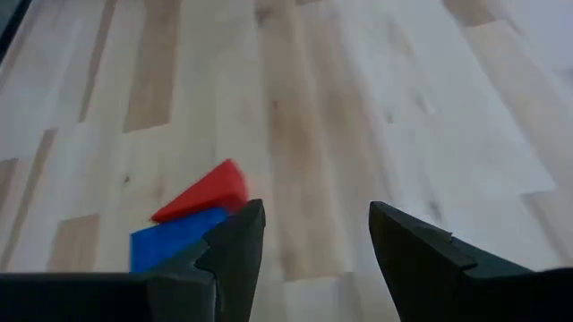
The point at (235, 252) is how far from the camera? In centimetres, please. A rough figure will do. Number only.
7
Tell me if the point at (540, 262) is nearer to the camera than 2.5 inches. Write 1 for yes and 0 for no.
0
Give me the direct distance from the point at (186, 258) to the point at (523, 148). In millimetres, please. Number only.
218
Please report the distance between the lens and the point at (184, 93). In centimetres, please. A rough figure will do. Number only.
27
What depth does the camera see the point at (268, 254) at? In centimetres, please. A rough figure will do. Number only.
19
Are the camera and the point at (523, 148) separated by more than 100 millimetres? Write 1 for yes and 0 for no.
1
